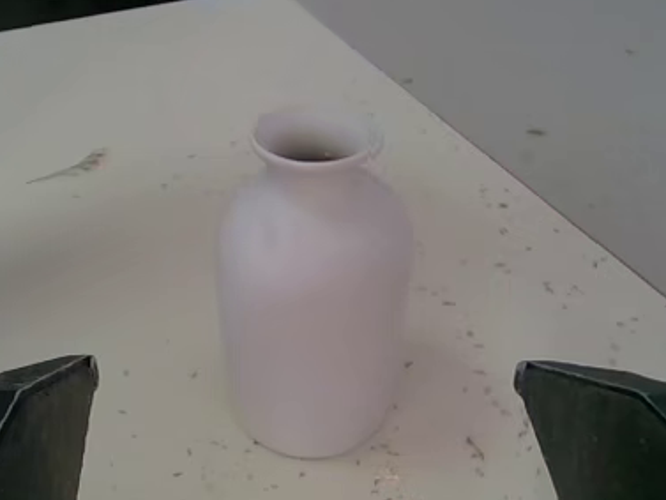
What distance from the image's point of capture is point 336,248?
0.786 feet

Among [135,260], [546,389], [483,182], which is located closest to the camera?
[546,389]

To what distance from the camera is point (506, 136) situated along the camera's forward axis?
1.764ft

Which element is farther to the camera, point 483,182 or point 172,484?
point 483,182

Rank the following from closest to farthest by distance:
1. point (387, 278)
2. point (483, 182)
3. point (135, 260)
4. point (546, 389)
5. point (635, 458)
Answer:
1. point (635, 458)
2. point (546, 389)
3. point (387, 278)
4. point (135, 260)
5. point (483, 182)

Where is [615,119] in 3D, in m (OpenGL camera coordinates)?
(0.212, 0.098, -0.566)

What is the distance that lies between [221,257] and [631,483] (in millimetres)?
192

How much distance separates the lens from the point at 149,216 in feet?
1.44

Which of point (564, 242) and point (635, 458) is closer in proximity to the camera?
point (635, 458)

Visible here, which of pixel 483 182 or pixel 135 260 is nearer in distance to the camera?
pixel 135 260

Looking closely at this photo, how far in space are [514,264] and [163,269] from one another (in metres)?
0.20

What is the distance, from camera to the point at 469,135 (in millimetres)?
539

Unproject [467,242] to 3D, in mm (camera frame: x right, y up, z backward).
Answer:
(79, 4, -434)

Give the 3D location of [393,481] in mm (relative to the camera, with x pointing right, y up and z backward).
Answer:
(25, -98, -294)

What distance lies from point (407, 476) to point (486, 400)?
0.06 meters

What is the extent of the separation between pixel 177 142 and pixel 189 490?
301mm

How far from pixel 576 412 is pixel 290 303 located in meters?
0.16

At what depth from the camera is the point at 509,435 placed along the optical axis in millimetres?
319

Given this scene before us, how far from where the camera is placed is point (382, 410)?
1.001 ft

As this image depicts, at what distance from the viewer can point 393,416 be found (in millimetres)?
322

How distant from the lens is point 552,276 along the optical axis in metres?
0.41

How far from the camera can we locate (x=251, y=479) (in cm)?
28.8

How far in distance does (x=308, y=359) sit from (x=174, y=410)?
9.0 cm
